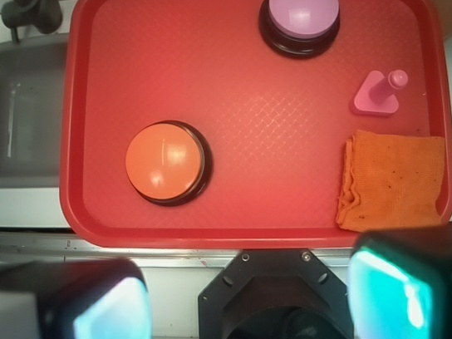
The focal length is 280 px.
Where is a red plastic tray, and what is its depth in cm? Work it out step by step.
Pixel: (242, 221)
Opposite edges: (64, 110), (449, 110)
Size in pixels = 449 - 64 = 385 px
True size ~ 40.8 cm
Distance = focal length * true size / size in pixels = 280 * 40.8 / 385 = 29.7 cm
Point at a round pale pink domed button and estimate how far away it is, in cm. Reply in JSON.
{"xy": [300, 7], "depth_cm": 26.3}
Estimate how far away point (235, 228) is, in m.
0.284
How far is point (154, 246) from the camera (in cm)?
27.0
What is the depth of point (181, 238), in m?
0.270
